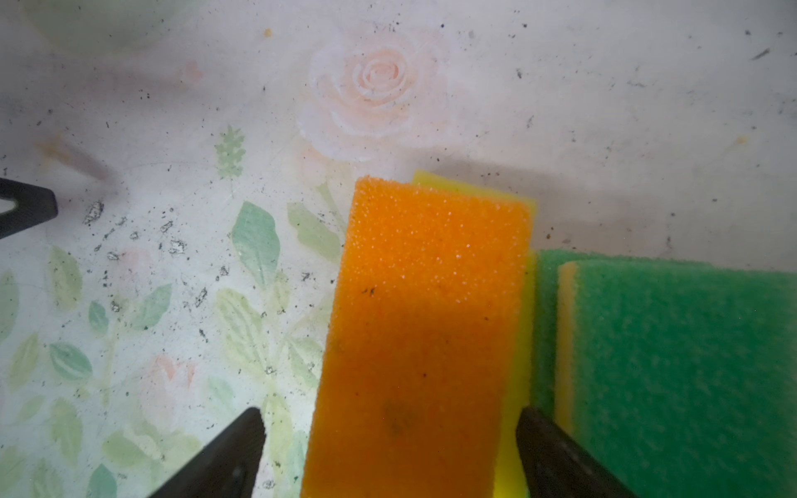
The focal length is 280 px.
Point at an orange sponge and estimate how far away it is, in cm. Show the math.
Location: (431, 323)
Endpoints: (328, 336), (509, 363)
Span in pixels = sqrt((509 - 328)**2 + (363 - 336)**2) = 183 px
Actual span ~ 6.4 cm
Depth = focal length * actual span / span in pixels = 280 * 6.4 / 183 = 9.8 cm
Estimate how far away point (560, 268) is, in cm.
11.4
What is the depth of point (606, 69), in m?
0.17
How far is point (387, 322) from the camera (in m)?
0.10
